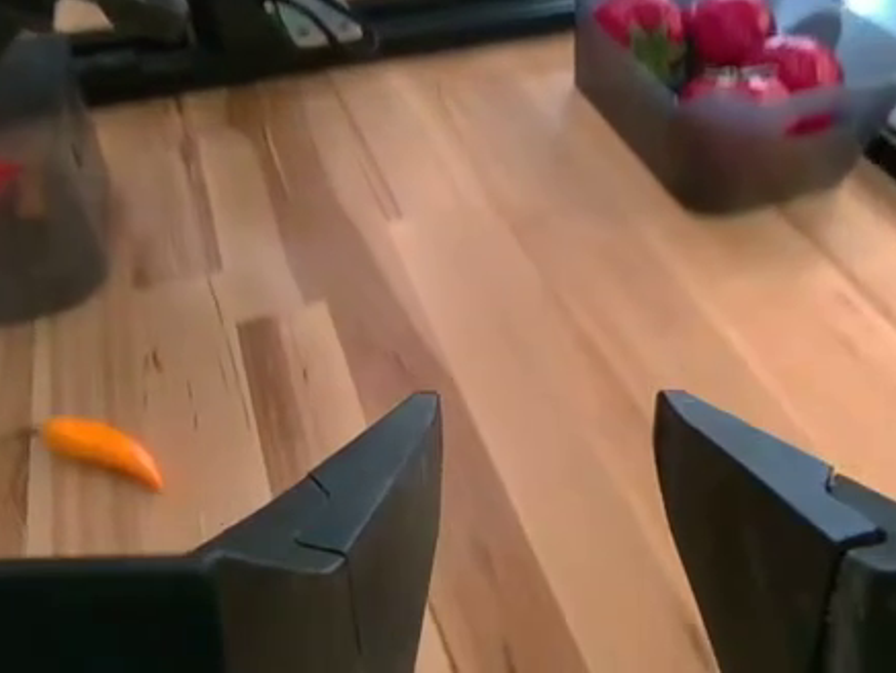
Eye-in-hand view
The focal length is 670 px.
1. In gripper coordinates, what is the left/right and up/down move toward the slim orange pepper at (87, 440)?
174 mm to the left, 86 mm down.
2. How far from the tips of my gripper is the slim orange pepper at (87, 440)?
234 mm.
